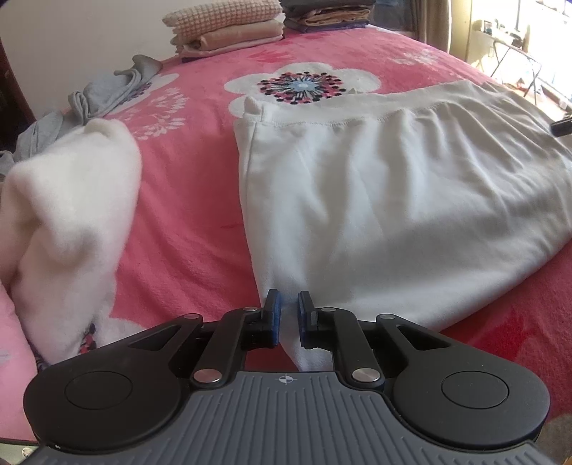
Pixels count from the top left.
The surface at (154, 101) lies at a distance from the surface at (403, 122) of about 430 mm.
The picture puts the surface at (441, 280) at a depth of 145 mm.
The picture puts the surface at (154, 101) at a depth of 413 mm.
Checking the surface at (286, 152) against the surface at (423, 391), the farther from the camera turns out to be the surface at (286, 152).
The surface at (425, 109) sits 268 mm from the camera.
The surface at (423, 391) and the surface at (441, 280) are 113 mm apart.
